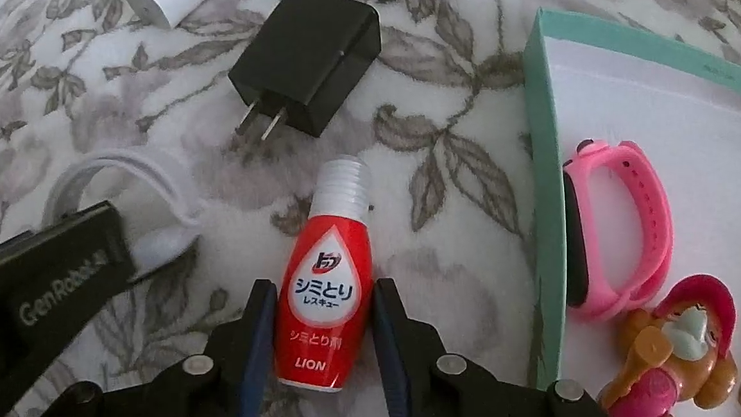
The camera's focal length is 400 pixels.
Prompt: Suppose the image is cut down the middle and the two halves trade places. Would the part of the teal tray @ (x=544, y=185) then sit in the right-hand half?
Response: no

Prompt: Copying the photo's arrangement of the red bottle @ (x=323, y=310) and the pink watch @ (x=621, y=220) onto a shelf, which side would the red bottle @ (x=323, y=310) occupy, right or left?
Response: left

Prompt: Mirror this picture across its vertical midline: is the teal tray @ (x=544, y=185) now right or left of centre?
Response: left

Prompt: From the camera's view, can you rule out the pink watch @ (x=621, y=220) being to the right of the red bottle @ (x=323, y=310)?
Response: no

